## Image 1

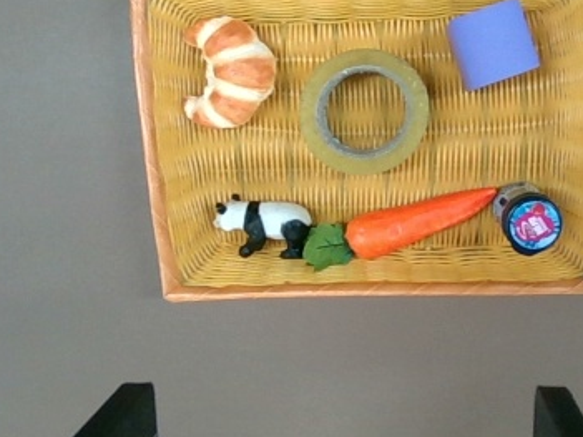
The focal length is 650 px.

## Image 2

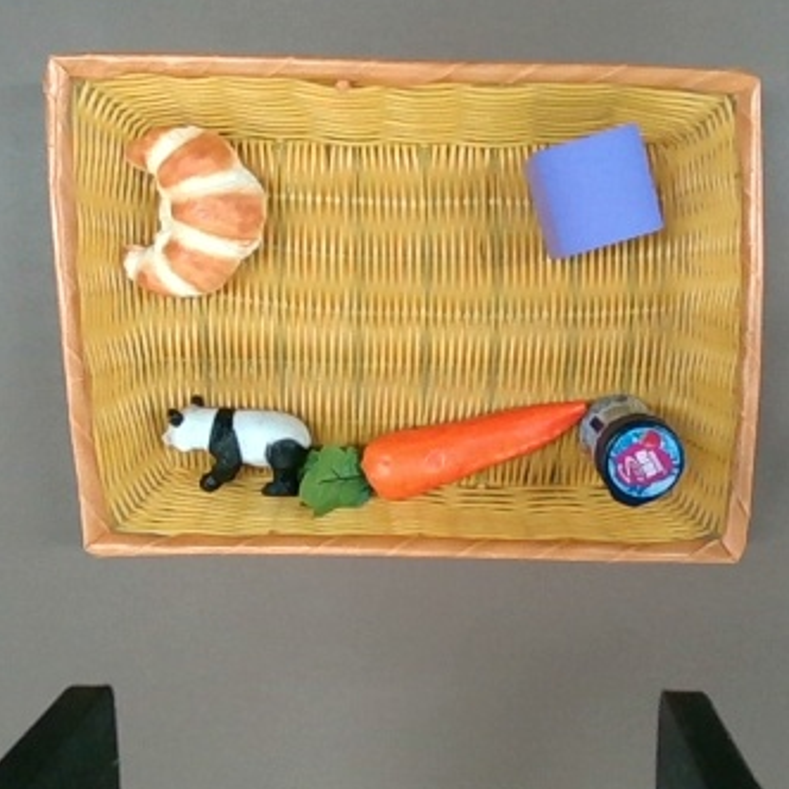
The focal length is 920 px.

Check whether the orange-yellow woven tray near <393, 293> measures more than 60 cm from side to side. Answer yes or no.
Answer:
no
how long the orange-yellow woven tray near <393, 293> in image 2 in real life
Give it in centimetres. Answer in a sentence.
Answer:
The real-world length of the orange-yellow woven tray near <393, 293> in image 2 comes to approximately 39.7 cm.
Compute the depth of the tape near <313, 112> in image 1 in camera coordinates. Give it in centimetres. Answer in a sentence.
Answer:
The tape near <313, 112> in image 1 has a depth from the camera of 55.9 cm.
